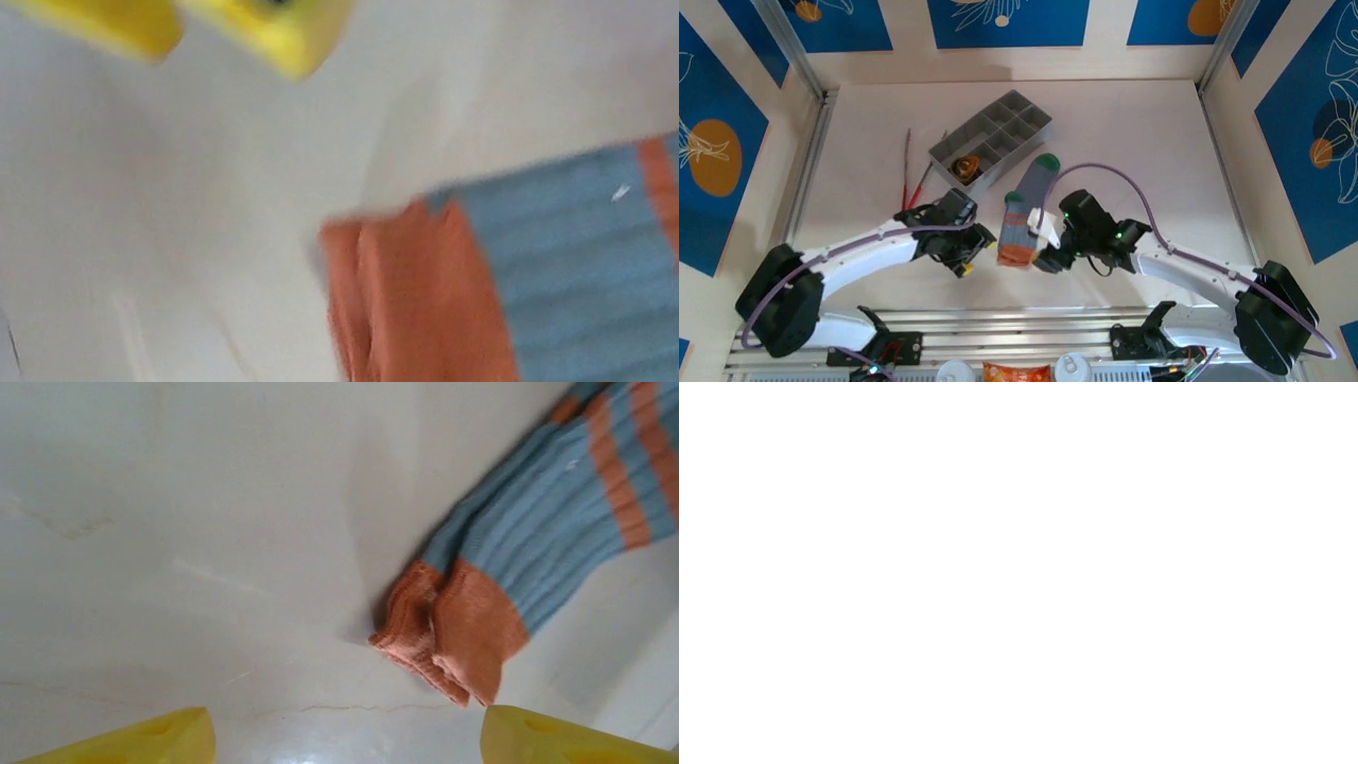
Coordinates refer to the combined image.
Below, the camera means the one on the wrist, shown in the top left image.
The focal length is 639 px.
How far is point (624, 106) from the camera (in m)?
0.218
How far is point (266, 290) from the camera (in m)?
0.207
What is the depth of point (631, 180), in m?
0.200
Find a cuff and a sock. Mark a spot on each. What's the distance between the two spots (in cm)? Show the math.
Cuff: pixel (426, 341), depth: about 18.3 cm
Sock: pixel (678, 291), depth: about 18.8 cm
Offset in the image plane: about 7.6 cm
Depth offset = 18.8 - 18.3 = 0.5 cm
Straight-line distance = sqrt(offset in the image plane^2 + depth offset^2) = sqrt(7.6^2 + 0.5^2) = 7.6 cm
